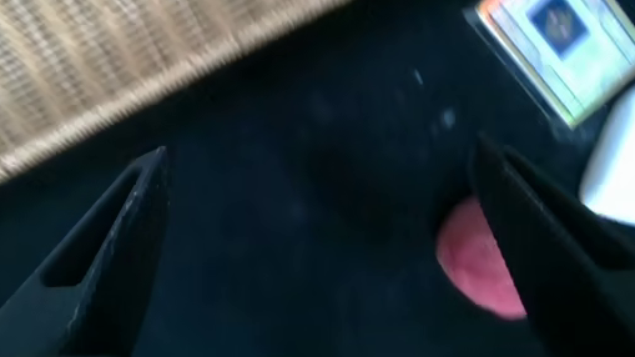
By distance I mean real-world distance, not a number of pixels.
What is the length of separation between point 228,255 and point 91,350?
217 millimetres

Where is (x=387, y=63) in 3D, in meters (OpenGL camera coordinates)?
(0.044, 0.073, -0.257)

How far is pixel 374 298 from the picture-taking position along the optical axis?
30.6 cm

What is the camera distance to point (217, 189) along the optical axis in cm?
26.9

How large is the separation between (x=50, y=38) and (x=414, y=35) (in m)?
0.220

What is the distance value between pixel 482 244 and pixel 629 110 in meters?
0.134

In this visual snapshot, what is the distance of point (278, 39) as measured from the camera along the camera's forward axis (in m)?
0.245

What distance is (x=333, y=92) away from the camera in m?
0.258

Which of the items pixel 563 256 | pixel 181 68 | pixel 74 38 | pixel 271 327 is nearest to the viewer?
pixel 563 256

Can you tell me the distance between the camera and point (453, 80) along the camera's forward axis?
265 mm

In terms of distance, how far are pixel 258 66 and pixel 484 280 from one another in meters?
0.185

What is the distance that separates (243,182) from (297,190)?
0.120 feet

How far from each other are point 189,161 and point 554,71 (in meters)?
0.234

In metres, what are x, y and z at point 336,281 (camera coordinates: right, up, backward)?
(0.013, -0.075, -0.298)

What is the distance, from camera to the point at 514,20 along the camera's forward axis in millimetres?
239

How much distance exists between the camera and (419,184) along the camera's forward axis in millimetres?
283

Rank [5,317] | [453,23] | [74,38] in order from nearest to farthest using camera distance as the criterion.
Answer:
[5,317], [74,38], [453,23]

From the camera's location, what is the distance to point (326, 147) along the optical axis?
269mm

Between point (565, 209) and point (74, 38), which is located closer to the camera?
point (565, 209)

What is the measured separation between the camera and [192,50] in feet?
0.772

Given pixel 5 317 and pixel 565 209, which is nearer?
pixel 5 317

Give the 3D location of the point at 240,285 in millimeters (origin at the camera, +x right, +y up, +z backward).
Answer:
(-57, -77, -291)

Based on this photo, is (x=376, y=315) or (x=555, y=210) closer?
(x=555, y=210)
